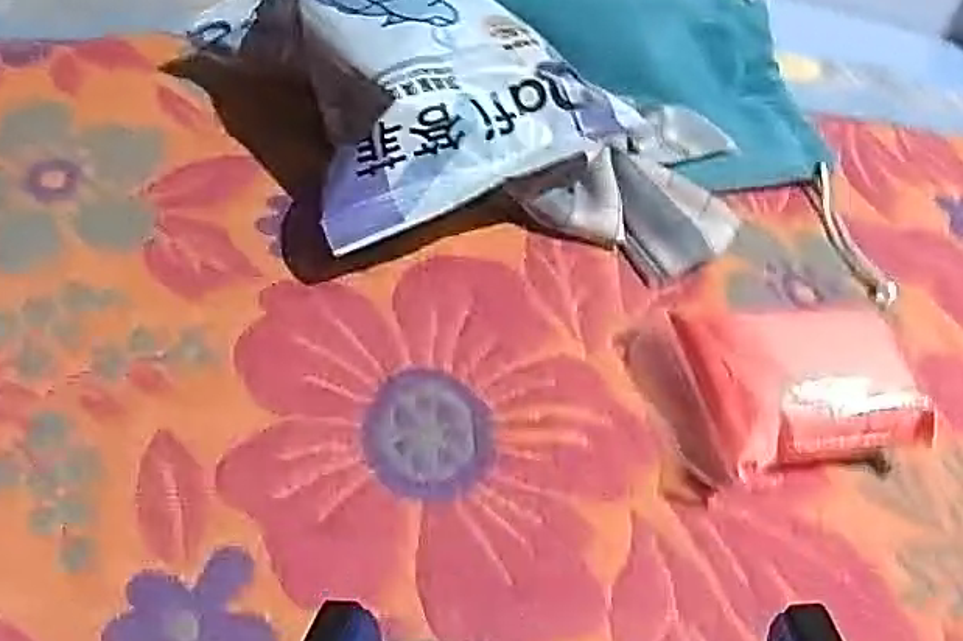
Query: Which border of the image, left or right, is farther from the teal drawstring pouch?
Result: Left
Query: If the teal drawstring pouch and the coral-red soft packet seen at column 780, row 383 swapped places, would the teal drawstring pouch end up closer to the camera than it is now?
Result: Yes
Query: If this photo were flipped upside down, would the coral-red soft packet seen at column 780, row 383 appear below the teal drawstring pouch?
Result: No
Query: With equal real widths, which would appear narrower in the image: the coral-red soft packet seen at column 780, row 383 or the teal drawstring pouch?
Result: The teal drawstring pouch
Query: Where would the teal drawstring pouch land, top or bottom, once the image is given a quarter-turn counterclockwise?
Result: Top
